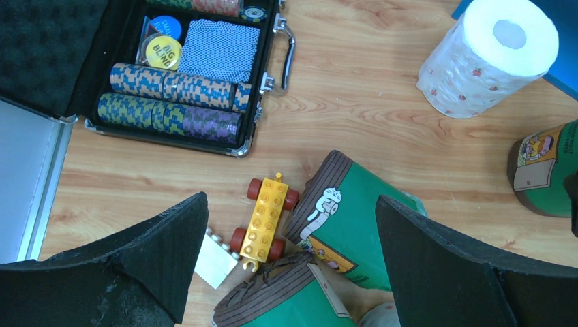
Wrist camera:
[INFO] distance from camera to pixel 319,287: 275 millimetres
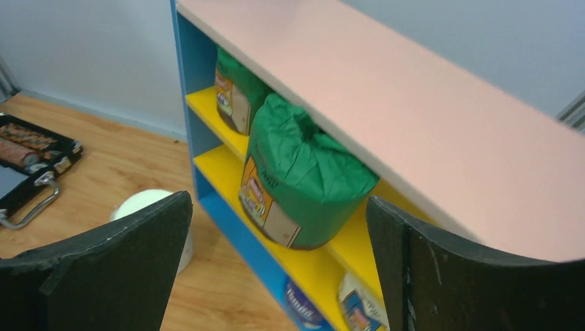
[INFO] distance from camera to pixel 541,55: 451 millimetres
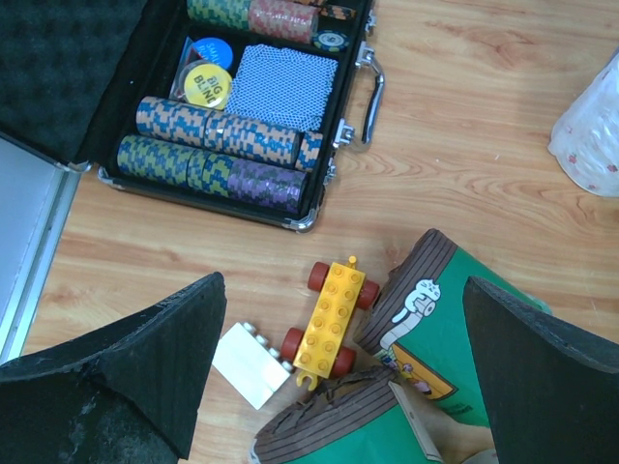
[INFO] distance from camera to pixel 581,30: 468 millimetres
